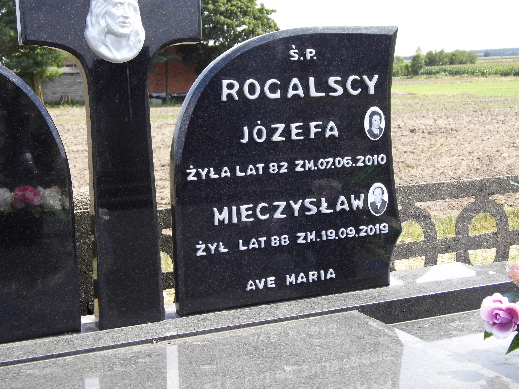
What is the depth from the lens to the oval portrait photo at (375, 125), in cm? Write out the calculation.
Edges: (374, 106), (374, 140)
Physical size parallel to the image plane ≈ 10.8 cm
Size in pixels = 140 - 106 = 34 px
Focal length ≈ 870 px
Distance = focal length * physical size / size in pixels = 870 * 10.8 / 34 = 276.4 cm
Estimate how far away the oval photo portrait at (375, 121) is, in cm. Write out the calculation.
Edges: (374, 106), (374, 140)
Physical size parallel to the image plane ≈ 10.8 cm
Size in pixels = 140 - 106 = 34 px
Distance = focal length * physical size / size in pixels = 870 * 10.8 / 34 = 276.4 cm
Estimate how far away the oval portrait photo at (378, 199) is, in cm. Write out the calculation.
Edges: (377, 182), (377, 215)
Physical size parallel to the image plane ≈ 10.8 cm
Size in pixels = 215 - 182 = 33 px
Distance = focal length * physical size / size in pixels = 870 * 10.8 / 33 = 284.7 cm
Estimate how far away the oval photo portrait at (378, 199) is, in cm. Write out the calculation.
Edges: (378, 182), (376, 215)
Physical size parallel to the image plane ≈ 10.7 cm
Size in pixels = sqrt((378 - 376)^2 + (215 - 182)^2) = 33 px
Distance = focal length * physical size / size in pixels = 870 * 10.7 / 33 = 282.1 cm
